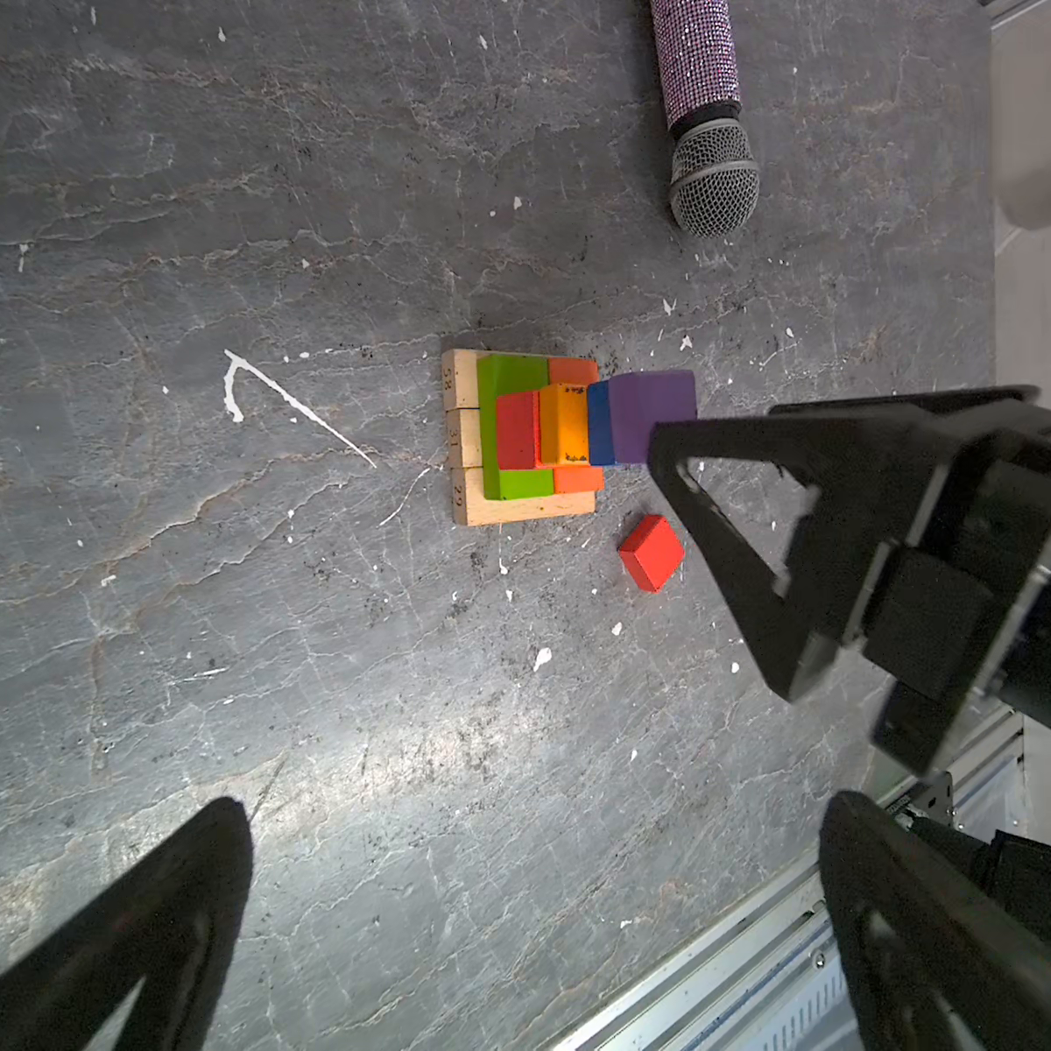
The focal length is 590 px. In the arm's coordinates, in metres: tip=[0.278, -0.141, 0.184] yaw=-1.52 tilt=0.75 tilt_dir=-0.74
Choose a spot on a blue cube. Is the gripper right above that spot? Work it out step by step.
Blue cube: at (597, 423)
Spot straight below the gripper: (296, 646)
Offset right in the picture ≈ 0.088 m
Offset up in the picture ≈ 0.082 m
Picture right, in the arm's axes = (cos(yaw), sin(yaw)) = (cos(-1.52), sin(-1.52)) = (0.051, -0.999)
Picture up, in the arm's axes = (-sin(yaw), cos(yaw)) = (0.999, 0.051)
Move = offset right · picture right + offset up · picture up = 0.088 · (0.051, -0.999) + 0.082 · (0.999, 0.051) = (0.086, -0.084) m
Target = tip + move = (0.278, -0.141) + (0.086, -0.084) = (0.364, -0.225) m
Length of the move = √(0.086² + (-0.084)²) = 0.120 m
Lined up (within 0.02 m)? 0.120 ≥ 0.02, so no
